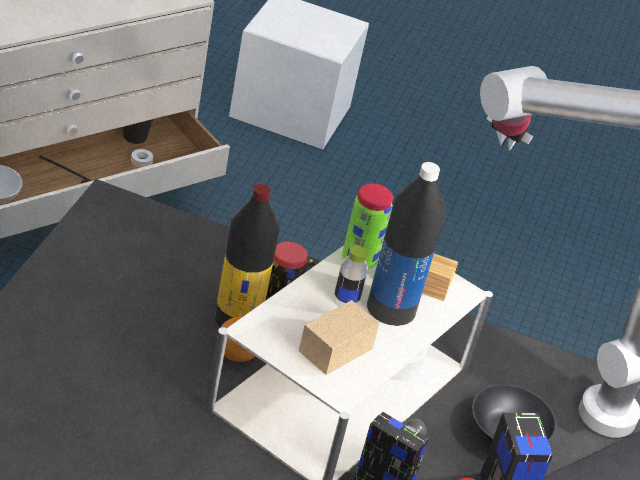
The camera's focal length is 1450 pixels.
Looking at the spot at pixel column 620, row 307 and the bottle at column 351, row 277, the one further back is the spot at pixel column 620, row 307.
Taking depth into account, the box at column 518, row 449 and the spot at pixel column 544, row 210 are 6.4 feet apart.
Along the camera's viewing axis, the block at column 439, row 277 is 8.3 feet out.
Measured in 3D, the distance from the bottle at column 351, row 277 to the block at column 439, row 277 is 0.6 feet.
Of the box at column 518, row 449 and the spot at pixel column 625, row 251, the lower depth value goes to the box at column 518, row 449.
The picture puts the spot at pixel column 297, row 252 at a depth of 8.9 feet.
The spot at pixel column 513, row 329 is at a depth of 12.5 feet.
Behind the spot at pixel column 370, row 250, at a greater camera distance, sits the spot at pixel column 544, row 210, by 5.5 feet.
